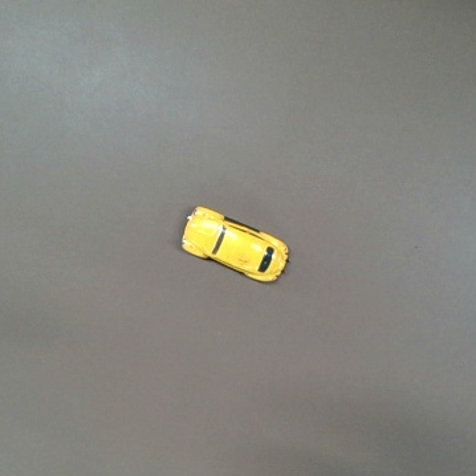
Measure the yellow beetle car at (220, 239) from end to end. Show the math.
True size ≈ 10.6 cm
Endpoints: (185, 225), (285, 265)
Size in pixels = √((285 − 185)² + (265 − 225)²) = 108 px
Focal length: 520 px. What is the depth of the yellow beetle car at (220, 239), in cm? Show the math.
Distance from the camera = focal length × true size ÷ size in pixels = 520 × 10.6 ÷ 108 = 51.0 cm
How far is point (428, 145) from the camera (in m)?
0.498
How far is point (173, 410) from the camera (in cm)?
55.9
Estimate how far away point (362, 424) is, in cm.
54.8
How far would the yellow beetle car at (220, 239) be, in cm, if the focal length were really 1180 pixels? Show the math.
Distance from the camera = focal length × true size ÷ size in pixels = 1180 × 10.6 ÷ 108 = 115.8 cm
